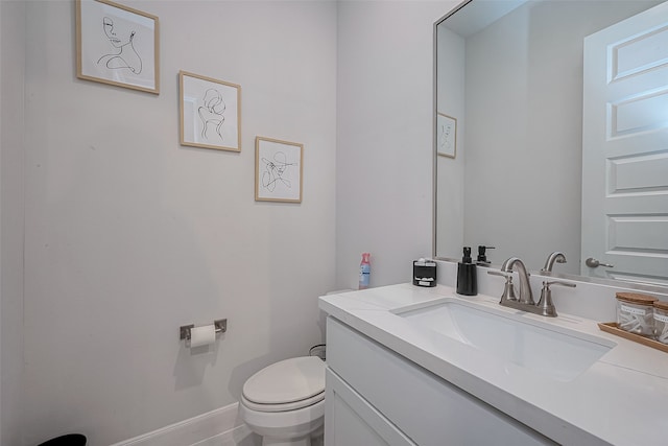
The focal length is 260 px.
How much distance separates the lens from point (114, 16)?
110 cm

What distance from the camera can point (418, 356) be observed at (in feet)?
1.77

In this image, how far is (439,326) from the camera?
0.86m

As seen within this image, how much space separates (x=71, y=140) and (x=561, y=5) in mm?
1777

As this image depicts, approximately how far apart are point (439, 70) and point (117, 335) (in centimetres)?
178

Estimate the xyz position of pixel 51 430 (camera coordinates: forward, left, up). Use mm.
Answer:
(1016, 1090, -802)

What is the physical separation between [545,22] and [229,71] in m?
1.32

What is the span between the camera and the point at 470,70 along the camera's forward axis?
41.0 inches

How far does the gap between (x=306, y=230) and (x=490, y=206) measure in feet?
3.27

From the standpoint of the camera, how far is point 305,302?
63.4 inches

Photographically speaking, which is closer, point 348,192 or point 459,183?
point 459,183

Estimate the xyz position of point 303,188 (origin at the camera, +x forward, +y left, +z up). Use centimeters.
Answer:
(161, 19, 21)

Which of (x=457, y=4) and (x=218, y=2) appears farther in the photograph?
(x=218, y=2)

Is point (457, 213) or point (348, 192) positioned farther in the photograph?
point (348, 192)

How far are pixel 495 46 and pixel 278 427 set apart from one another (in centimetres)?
161

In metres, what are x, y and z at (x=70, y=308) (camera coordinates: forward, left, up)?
(1.04, 1.05, -0.34)

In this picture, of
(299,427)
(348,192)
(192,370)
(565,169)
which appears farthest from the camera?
(348,192)

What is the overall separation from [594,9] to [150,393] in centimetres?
211

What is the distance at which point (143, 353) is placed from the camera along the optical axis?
117 centimetres

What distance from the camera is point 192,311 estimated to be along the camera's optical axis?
1278 mm

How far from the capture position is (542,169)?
835mm

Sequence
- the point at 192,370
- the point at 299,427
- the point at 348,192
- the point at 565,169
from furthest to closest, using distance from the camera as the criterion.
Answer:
1. the point at 348,192
2. the point at 192,370
3. the point at 299,427
4. the point at 565,169

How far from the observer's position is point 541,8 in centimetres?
84
